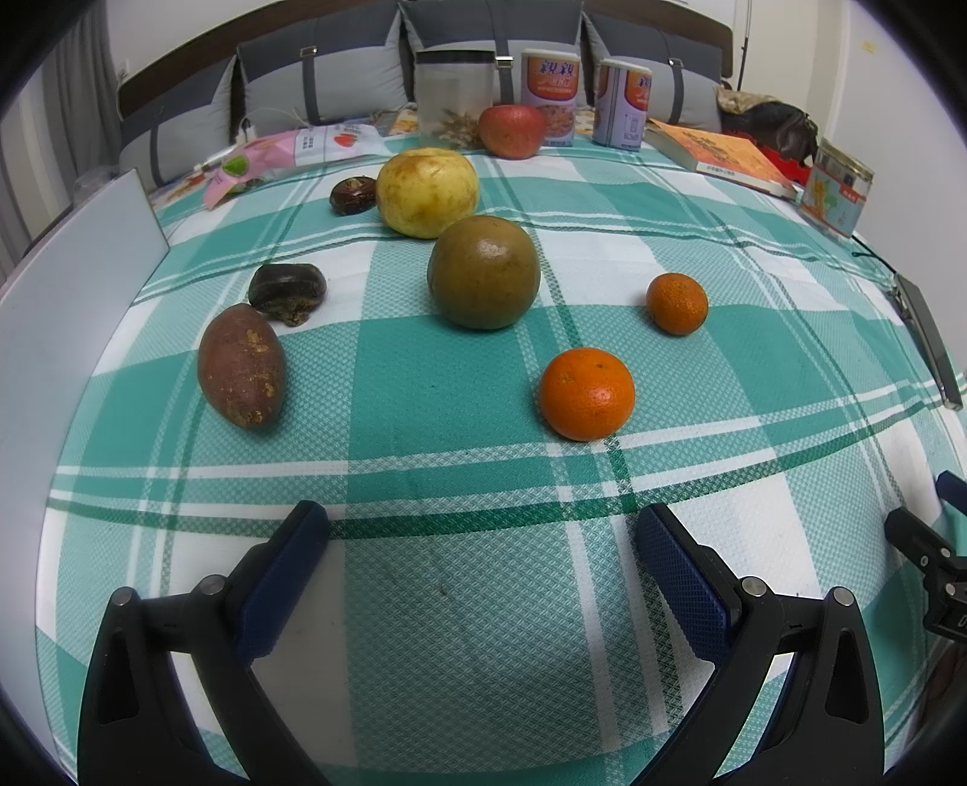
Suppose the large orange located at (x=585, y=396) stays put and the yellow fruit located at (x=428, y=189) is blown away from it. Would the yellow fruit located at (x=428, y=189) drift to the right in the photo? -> no
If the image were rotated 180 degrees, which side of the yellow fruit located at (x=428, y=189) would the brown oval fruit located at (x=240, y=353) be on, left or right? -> right
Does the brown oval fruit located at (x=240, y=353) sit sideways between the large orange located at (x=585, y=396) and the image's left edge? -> yes
